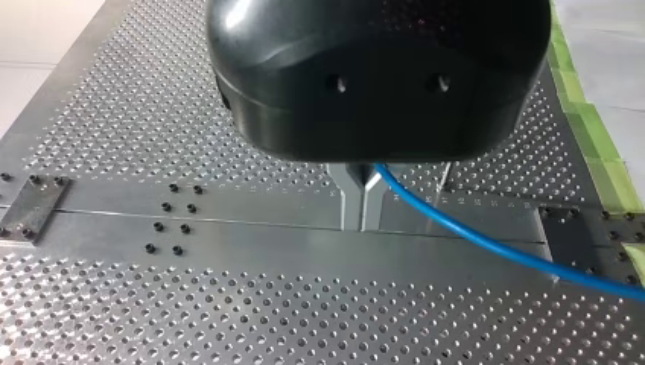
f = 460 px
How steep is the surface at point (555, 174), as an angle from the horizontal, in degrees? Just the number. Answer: 0
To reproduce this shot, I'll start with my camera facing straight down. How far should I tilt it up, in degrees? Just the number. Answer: 42
